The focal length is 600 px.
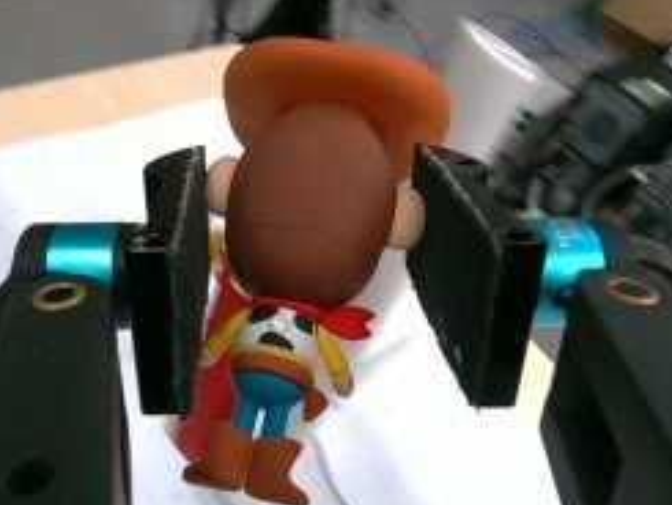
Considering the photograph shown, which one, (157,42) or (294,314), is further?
(157,42)

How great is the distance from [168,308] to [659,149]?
164.1 centimetres

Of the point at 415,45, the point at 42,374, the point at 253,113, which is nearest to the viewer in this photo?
the point at 42,374

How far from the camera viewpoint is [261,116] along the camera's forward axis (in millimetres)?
123

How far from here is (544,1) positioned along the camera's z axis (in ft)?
8.077

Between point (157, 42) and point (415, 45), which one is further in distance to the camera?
point (415, 45)

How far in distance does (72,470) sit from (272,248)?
5.5 centimetres

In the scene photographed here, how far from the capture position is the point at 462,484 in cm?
34.4

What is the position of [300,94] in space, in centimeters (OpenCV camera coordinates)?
(-0.7, -3.1, 11.7)

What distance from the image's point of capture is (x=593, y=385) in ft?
0.239

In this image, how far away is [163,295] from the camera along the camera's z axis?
0.080 metres

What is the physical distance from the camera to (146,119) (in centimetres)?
46.2

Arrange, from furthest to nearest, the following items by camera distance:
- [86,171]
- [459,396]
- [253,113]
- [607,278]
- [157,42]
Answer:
[157,42] > [86,171] > [459,396] > [253,113] > [607,278]

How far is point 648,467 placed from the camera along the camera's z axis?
6.0 centimetres

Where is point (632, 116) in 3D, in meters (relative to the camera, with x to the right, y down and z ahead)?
(0.620, -0.290, 1.332)

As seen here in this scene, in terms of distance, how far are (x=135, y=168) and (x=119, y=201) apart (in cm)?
3.5

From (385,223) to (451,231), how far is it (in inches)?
0.47

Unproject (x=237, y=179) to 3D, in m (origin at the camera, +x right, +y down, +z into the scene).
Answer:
(-0.018, -0.013, 0.104)

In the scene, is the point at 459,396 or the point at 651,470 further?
the point at 459,396

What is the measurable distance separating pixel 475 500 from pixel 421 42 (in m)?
1.871

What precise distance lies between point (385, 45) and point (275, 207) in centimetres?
195.8

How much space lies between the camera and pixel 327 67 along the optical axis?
0.366 ft

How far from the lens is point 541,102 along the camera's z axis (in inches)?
63.28
